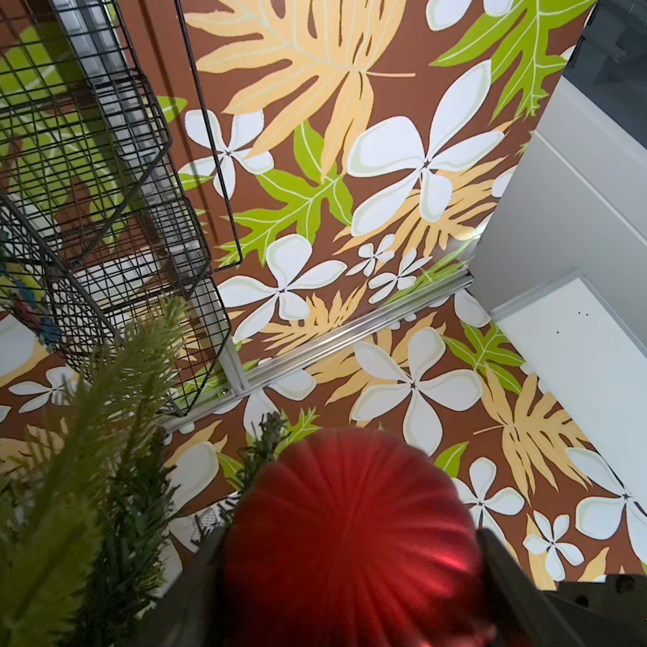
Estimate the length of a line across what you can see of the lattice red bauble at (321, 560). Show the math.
Real size ≈ 4.7 cm
Opposite edges: (224, 560), (482, 560)
Size in pixels = 482 − 224 = 258 px
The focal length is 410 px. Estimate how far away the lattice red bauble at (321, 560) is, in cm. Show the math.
Distance = focal length × real size / size in pixels = 410 × 4.7 / 258 = 7.5 cm
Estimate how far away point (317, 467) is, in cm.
8.1
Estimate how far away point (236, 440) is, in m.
0.77
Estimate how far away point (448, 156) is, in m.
0.59
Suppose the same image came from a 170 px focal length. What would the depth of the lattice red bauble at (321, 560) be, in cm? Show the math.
Distance = focal length × real size / size in pixels = 170 × 4.7 / 258 = 3.1 cm
